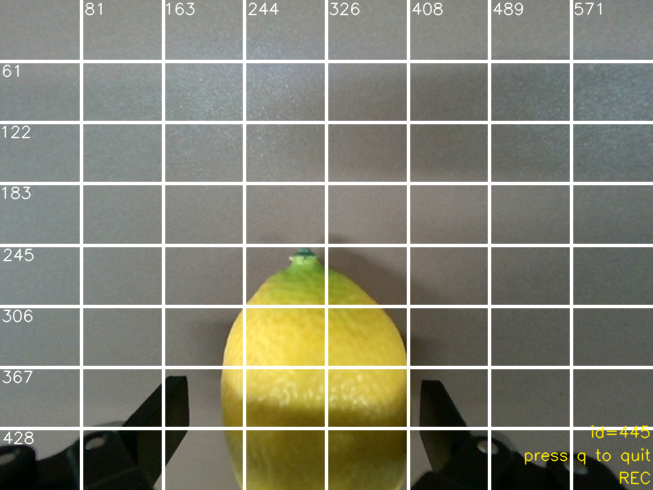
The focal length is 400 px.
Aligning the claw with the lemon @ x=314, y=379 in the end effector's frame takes 1 cm to the right and 3 cm up.
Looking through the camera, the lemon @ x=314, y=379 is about 10 cm away.
